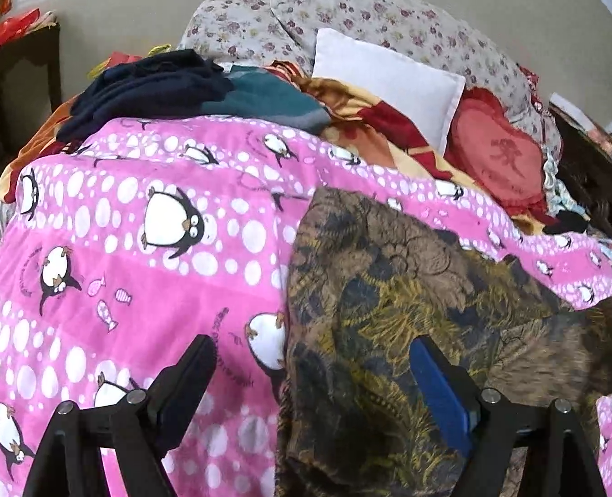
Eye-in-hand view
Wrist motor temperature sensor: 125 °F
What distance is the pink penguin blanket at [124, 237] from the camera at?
Approximately 17.6 centimetres
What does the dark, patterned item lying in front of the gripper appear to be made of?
Woven or printed fabric
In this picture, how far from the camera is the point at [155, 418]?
Approximately 6.2 centimetres
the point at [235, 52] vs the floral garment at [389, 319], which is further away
The point at [235, 52]
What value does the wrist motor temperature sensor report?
125 °F
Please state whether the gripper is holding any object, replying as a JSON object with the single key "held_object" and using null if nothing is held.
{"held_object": null}
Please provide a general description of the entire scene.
The photo shows a bed-like surface covered with colourful textiles, including a pink covering printed with penguins and a dark cloth with a botanical pattern. Behind them are folded or heaped fabrics, a white pillow and a red cushion-like item in front of a floral-patterned backing. Two dark gripper fingers are visible at the lower edge.
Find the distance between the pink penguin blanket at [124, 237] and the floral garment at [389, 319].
Approximately 19.7 centimetres
